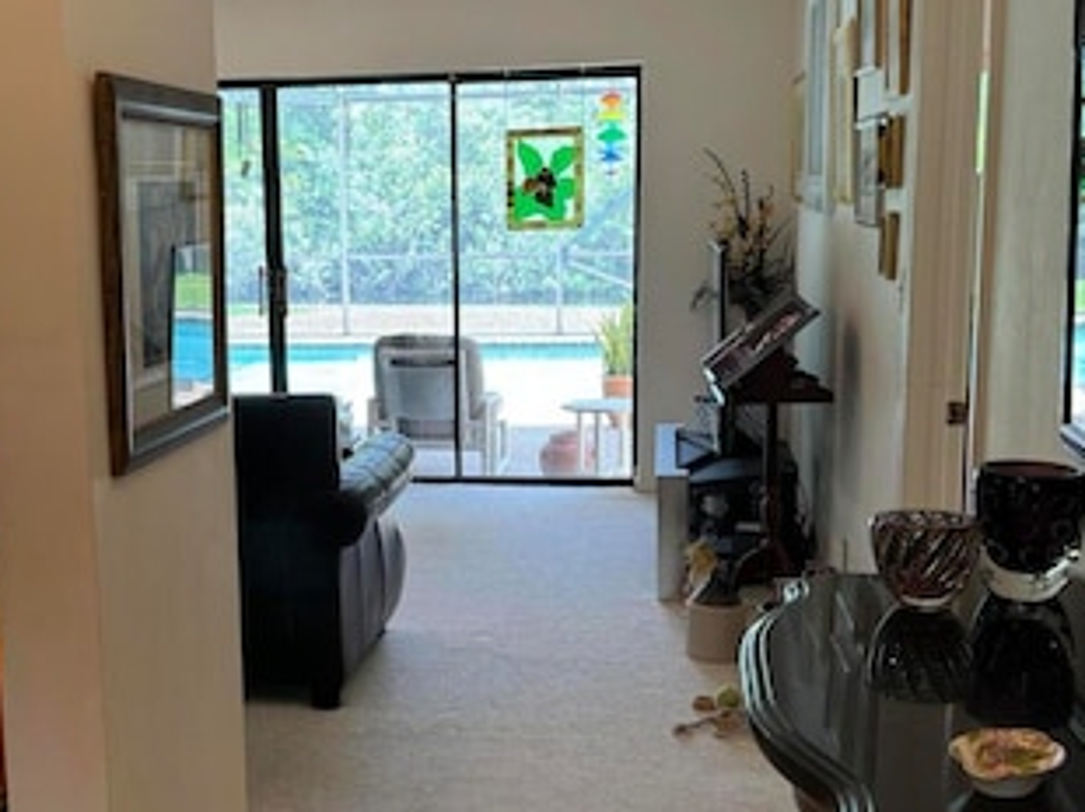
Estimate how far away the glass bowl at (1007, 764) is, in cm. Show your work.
Opposite edges: (949, 754), (1066, 754)
Actual size ≈ 10.4 cm
Apparent size = 1066 - 949 = 117 px
Focal length ≈ 1570 px
Depth = focal length * actual size / apparent size = 1570 * 10.4 / 117 = 139.6 cm
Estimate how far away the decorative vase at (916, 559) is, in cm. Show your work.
Opposite edges: (871, 556), (978, 556)
Actual size ≈ 12.7 cm
Apparent size = 978 - 871 = 107 px
Depth = focal length * actual size / apparent size = 1570 * 12.7 / 107 = 186.3 cm
